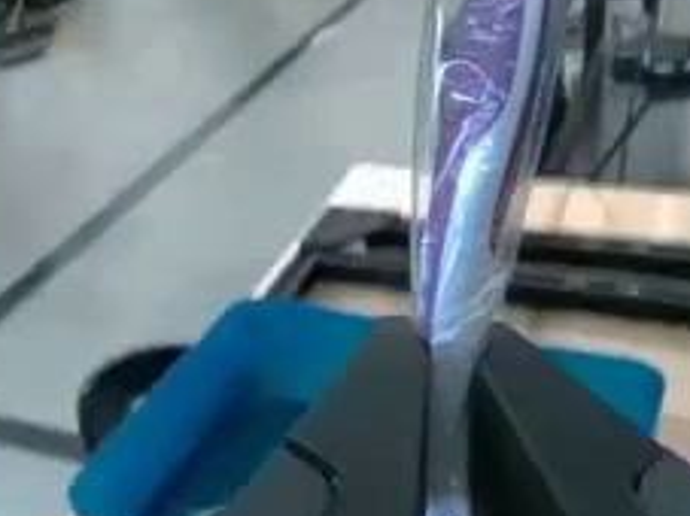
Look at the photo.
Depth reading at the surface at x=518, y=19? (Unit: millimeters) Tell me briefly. Approximately 100 millimeters.
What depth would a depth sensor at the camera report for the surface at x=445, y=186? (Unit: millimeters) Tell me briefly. The depth is 104 millimeters.
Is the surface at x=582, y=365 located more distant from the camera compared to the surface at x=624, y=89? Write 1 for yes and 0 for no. 0
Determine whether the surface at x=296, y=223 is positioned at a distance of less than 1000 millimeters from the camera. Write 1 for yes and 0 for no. 0
